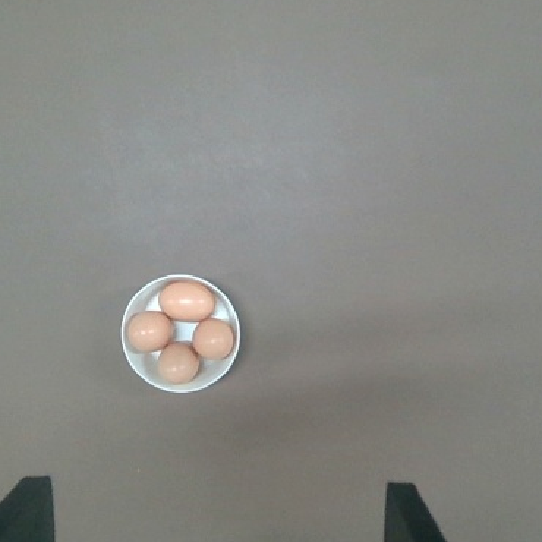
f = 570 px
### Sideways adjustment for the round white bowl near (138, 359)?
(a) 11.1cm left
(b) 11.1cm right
a

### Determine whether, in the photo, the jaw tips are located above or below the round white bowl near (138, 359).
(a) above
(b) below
b

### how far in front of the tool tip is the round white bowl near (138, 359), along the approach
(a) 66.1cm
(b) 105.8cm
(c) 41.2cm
c

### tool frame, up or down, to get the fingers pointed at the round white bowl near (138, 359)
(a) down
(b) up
a

